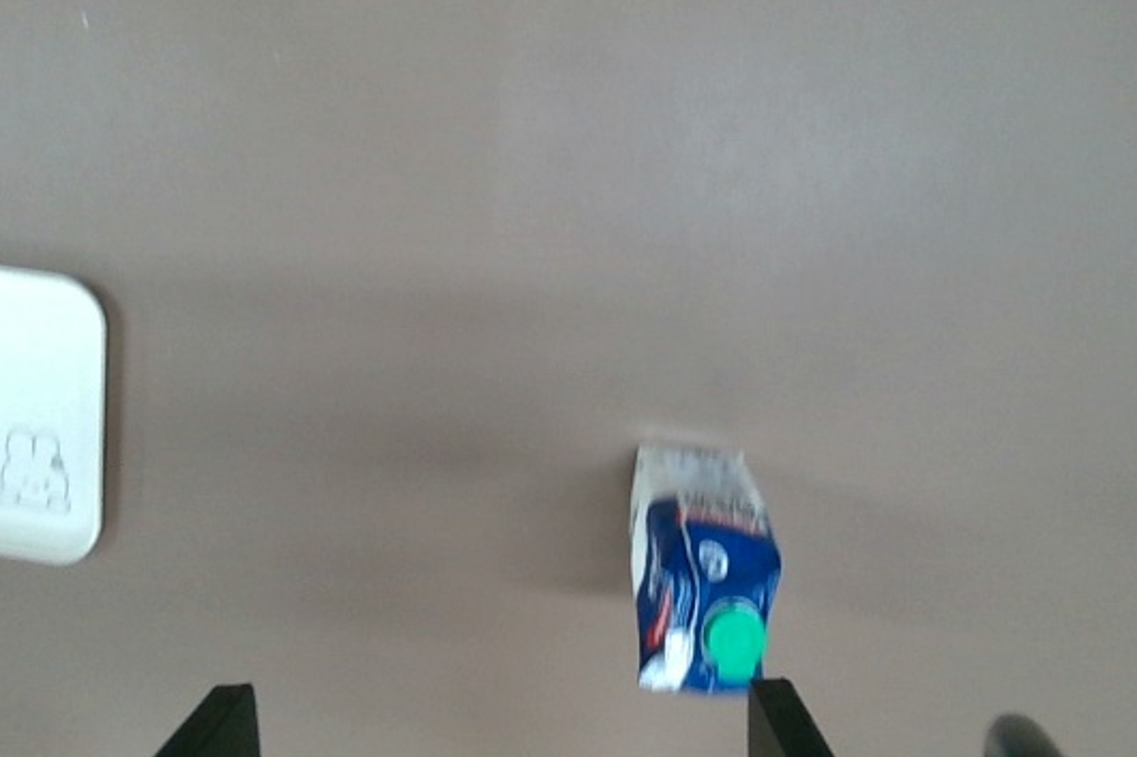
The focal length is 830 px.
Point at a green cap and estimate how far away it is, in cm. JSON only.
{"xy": [736, 635], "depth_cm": 41.5}
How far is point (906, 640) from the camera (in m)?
0.62
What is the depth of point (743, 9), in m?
0.53
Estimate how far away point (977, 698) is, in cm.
62.3
